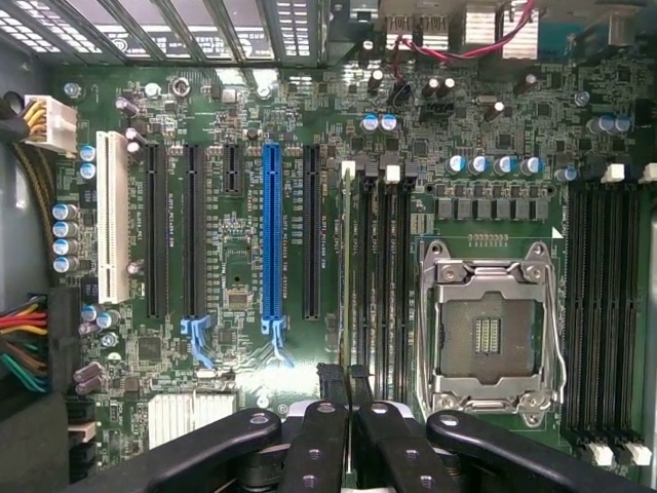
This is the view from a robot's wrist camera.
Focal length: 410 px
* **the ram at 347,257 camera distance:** 209 millimetres
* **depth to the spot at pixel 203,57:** 203 millimetres
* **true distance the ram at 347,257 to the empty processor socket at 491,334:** 90 millimetres
